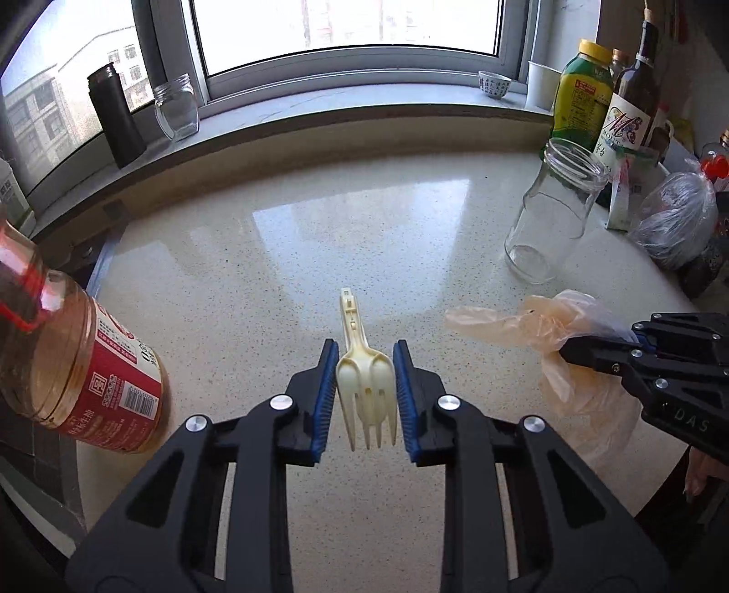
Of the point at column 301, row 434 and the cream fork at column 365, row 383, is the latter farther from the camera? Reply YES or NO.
YES.
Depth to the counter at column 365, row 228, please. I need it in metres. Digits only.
0.267
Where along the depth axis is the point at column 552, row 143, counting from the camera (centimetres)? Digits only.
14.8
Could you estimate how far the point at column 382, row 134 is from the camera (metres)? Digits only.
0.339
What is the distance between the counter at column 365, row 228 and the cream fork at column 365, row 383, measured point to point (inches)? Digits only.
7.3
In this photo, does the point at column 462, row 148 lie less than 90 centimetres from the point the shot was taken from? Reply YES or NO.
YES.
